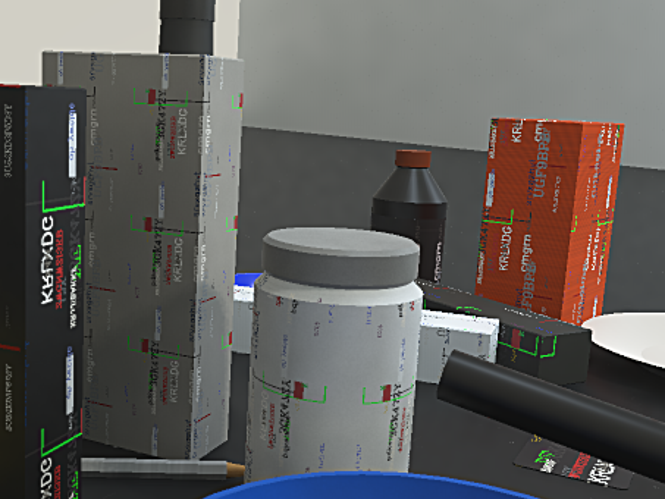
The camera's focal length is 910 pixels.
The jar at (332, 352) is at a depth of 34.3cm.
The point at (595, 304) sits 73.3cm from the camera.
The box at (157, 245) appears at a camera distance of 41.9cm.
In camera coordinates, the pencil at (160, 468) has a depth of 40.9cm.
A string stretched from the pencil at (160, 468) to the jar at (332, 352) would measure 11.9cm.
Looking through the camera, the point at (97, 147) is about 42.4cm away.
Relative to the camera, the point at (580, 276) is deeper than the point at (121, 363) by 25.7cm.
